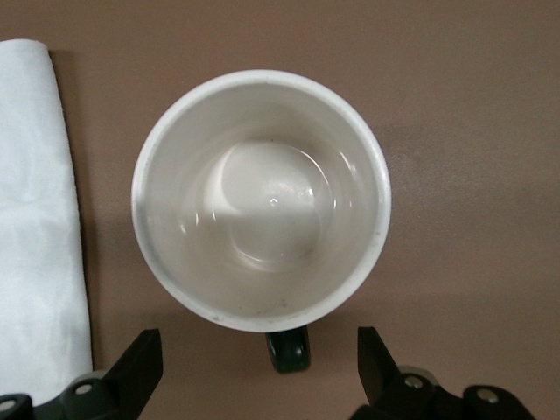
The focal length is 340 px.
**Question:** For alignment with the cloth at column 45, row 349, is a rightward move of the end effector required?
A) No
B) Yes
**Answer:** A)

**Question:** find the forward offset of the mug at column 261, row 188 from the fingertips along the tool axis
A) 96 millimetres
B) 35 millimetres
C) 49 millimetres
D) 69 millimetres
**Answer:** C)

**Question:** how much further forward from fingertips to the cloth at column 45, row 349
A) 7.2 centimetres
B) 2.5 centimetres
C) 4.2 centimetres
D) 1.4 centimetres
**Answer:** C)

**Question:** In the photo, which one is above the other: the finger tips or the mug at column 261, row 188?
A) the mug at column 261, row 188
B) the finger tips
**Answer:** A)

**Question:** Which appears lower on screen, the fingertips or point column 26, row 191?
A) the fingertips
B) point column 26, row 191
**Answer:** A)

